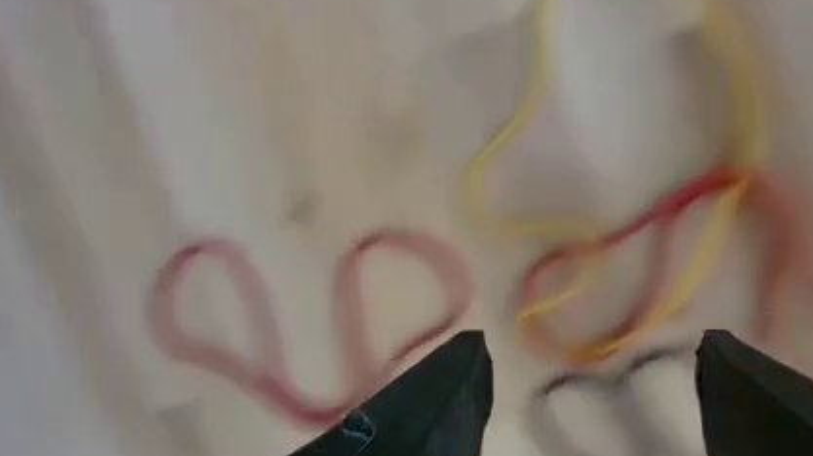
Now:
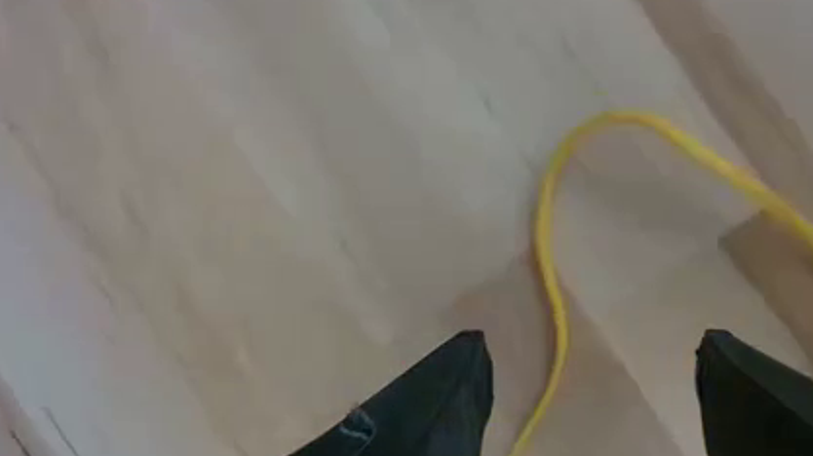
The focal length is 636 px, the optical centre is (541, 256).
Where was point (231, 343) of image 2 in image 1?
[292, 32]
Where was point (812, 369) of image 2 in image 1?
[706, 150]
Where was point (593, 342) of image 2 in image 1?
[559, 93]
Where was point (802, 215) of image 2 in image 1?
[732, 33]
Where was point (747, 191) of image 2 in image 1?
[699, 5]
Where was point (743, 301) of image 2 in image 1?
[673, 87]
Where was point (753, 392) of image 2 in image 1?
on the gripper
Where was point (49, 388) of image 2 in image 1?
[142, 36]
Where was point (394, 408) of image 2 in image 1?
on the gripper
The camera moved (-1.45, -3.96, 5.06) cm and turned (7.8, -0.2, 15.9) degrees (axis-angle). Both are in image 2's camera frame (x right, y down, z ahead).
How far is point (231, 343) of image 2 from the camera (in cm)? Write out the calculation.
In image 1: (292, 32)
Lens distortion: small
Without the rotation = (292, 32) rotated by (-7.8, 0.2, -15.9) degrees = (263, 197)
Parallax in y = 197 - 343 = -146 px
Pixels from centre = 197 - 256 = -59 px
Depth = (focal length * move down - pixels from centre * move ahead) / parallax = (636 * (-3.96) - (-59) * 5.06) / (-146) = (-2518.56 - (-298.54)) / (-146) = -2220.02 / (-146) = 15.2 cm
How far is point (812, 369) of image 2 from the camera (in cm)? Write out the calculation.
In image 1: (706, 150)
Lens distortion: small
Without the rotation = (706, 150) rotated by (-7.8, 0.2, -15.9) degrees = (682, 196)
Parallax in y = 196 - 369 = -173 px
Pixels from centre = 196 - 256 = -60 px
Depth = (focal length * move down - pixels from centre * move ahead) / parallax = (636 * (-3.96) - (-60) * 5.06) / (-173) = (-2518.56 - (-303.6)) / (-173) = -2214.96 / (-173) = 12.8 cm
